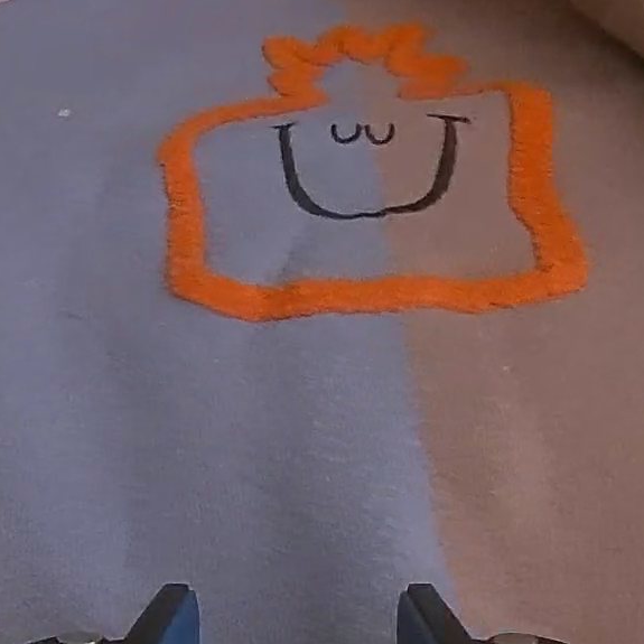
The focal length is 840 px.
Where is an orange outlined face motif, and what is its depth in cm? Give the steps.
Location: (434, 136)
Edge pixels: (163, 179), (552, 163)
Span in pixels = sqrt((552 - 163)^2 + (179 - 163)^2) = 389 px
Real span: about 13.7 cm
Distance = focal length * real span / span in pixels = 840 * 13.7 / 389 = 29.6 cm
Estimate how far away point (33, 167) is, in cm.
29.6
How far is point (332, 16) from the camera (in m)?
0.354
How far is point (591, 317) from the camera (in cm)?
23.5
